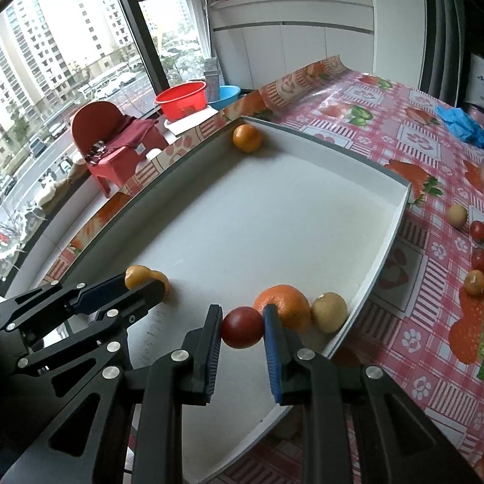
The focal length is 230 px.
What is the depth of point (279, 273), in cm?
17.6
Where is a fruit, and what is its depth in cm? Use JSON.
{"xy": [243, 326], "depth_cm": 10.8}
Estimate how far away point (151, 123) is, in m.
0.921
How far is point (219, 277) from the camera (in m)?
0.182
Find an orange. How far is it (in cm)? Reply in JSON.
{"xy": [290, 301], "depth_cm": 13.3}
